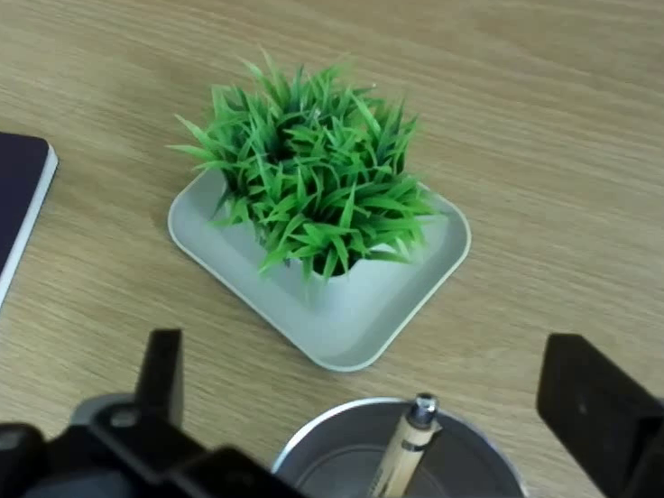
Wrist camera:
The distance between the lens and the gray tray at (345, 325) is 333 mm.
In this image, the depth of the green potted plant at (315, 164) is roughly 275 mm.
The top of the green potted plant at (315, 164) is 90 mm above the table.
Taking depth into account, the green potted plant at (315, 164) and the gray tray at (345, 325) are 94 mm apart.
